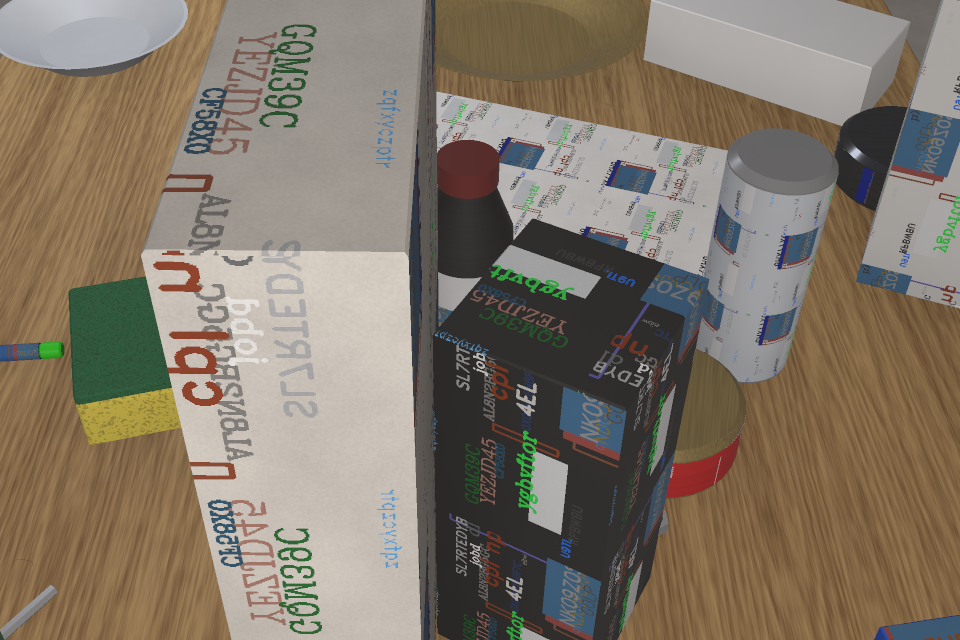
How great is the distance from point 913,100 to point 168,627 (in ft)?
1.489

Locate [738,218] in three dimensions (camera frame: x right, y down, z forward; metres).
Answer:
(0.125, -0.049, 0.558)

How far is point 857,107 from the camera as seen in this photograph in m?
0.801

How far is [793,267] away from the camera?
0.568 m

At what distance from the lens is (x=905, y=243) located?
0.661m

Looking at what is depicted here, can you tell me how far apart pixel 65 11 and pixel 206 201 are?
747 mm

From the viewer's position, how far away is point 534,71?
85.7cm

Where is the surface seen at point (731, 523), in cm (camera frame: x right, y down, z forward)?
(12.2, 9.8, 55.7)

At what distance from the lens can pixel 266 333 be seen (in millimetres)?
243

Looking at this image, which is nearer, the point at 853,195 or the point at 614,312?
the point at 614,312

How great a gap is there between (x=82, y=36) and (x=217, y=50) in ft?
2.173

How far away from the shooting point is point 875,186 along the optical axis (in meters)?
0.729

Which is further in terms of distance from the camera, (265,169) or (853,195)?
(853,195)

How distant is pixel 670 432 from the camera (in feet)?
1.466

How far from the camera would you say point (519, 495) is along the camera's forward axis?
41.6cm

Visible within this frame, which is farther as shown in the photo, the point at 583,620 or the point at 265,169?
the point at 583,620

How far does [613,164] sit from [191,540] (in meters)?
0.361
